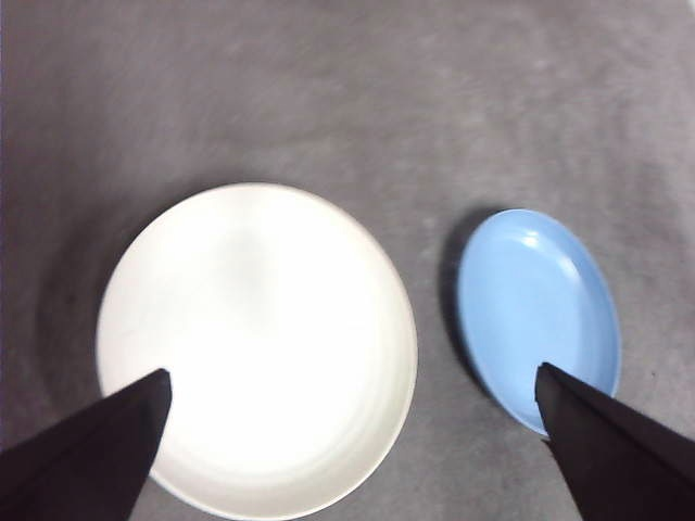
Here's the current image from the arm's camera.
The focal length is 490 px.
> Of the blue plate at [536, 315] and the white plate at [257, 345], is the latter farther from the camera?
no
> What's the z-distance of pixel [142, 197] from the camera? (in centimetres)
31.0 cm
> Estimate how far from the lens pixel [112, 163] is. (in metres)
0.306 m
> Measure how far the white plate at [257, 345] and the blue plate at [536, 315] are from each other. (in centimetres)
27.0 cm
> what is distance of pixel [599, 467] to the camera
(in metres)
0.095 m
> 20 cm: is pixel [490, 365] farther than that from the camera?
yes
